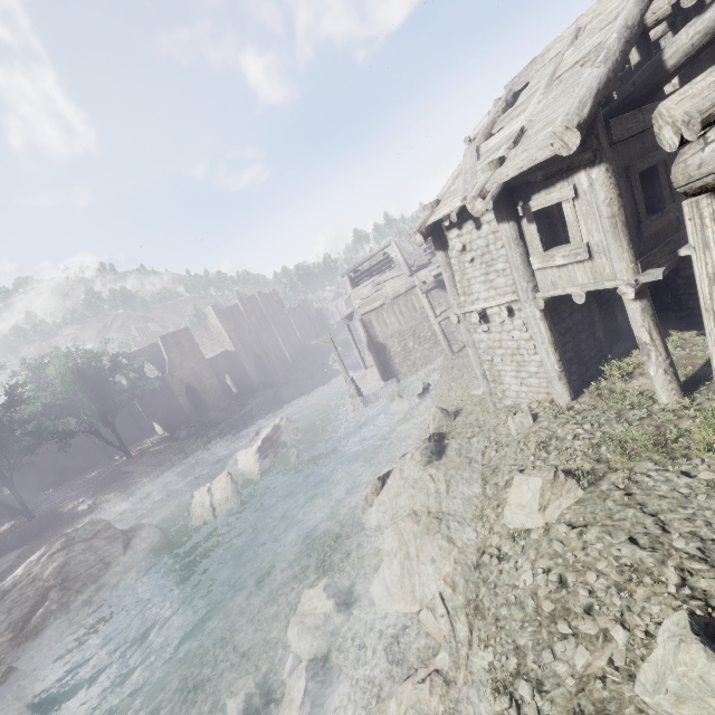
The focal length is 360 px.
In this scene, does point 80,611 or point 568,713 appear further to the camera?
point 80,611

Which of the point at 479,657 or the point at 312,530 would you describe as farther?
the point at 312,530

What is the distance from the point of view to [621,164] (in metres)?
6.86

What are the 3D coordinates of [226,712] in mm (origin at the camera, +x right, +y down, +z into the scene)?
(-2780, 7511, 7570)

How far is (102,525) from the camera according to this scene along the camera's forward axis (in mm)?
17047

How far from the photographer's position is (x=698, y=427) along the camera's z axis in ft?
20.6

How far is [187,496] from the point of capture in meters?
24.3

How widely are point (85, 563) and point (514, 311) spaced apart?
63.5 ft

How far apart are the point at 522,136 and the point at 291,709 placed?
1303 cm

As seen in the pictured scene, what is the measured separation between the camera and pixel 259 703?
7.51 meters

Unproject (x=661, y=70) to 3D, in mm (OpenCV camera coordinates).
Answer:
(6041, -5686, 7094)

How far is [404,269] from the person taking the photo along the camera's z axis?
25938mm

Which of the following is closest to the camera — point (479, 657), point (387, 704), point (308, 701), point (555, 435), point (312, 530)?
point (479, 657)

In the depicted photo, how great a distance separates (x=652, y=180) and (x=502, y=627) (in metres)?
8.98

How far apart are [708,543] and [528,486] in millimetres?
2521

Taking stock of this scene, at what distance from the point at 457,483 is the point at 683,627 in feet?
20.3

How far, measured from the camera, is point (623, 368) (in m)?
9.84

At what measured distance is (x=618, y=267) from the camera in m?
7.14

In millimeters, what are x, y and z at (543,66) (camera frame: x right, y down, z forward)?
(5390, -8433, 10359)

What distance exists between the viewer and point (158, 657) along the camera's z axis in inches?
431

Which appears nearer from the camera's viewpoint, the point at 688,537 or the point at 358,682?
the point at 688,537

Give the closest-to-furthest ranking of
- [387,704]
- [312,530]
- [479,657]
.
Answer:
[479,657], [387,704], [312,530]

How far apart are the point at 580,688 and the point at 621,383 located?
711 centimetres
